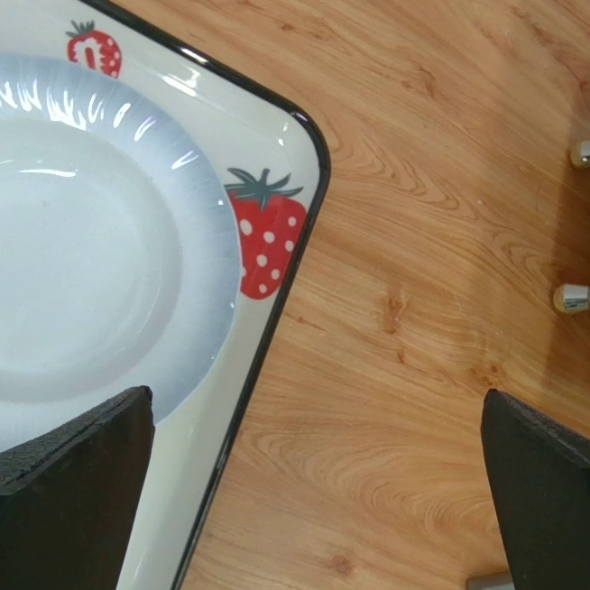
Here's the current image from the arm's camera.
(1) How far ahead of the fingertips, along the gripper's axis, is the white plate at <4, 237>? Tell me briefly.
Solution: Around 15.4 cm to go.
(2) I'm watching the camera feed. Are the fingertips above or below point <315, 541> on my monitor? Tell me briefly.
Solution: In the photo, the fingertips are above point <315, 541>.
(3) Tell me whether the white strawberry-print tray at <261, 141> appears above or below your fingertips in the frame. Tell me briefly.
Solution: In the frame, the white strawberry-print tray at <261, 141> is above the fingertips.
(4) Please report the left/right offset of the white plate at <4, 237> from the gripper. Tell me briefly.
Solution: 16.8 cm left or so.
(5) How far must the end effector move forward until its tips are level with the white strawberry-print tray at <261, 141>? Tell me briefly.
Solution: About 25.7 cm.
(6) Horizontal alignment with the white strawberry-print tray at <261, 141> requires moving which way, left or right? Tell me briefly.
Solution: That's left.
